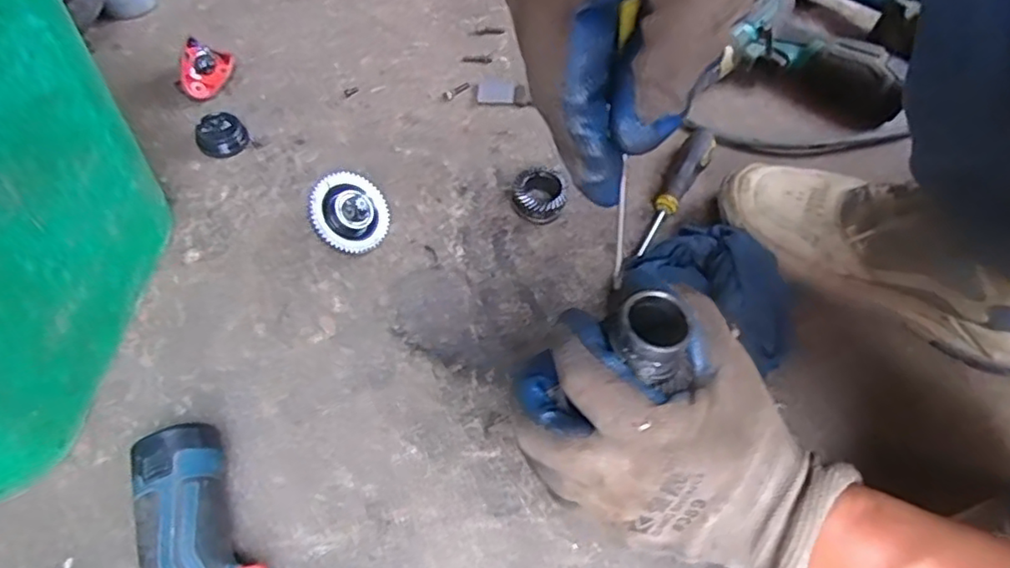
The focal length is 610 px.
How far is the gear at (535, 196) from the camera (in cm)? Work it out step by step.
Edge pixels: (538, 167), (538, 224)
Physical size ≈ 4.9 cm
Size in the image = 224 − 167 = 57 px
Distance from the camera = focal length × physical size / size in the image = 610 × 4.9 / 57 = 52.4 cm
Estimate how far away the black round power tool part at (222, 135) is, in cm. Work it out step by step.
Edge pixels: (194, 135), (249, 135)
Physical size ≈ 4.8 cm
Size in the image = 249 − 194 = 55 px
Distance from the camera = focal length × physical size / size in the image = 610 × 4.8 / 55 = 53.2 cm
